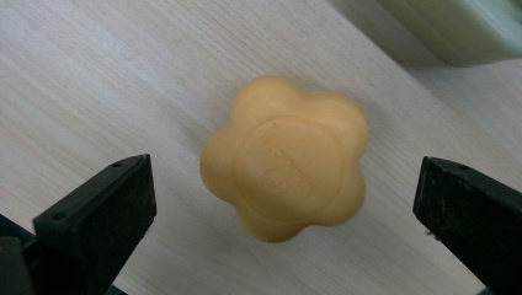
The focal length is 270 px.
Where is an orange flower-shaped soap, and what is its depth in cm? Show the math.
Pixel: (285, 157)
Endpoints: (208, 141), (364, 184)
Apparent span = √((364 - 208)² + (184 - 141)²) = 162 px
Physical span ≈ 6.0 cm
Distance = focal length · physical span / apparent span = 270 · 6.0 / 162 = 10.0 cm
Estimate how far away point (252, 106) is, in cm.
9.4
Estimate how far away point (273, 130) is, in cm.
9.2
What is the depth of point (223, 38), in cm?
11.8
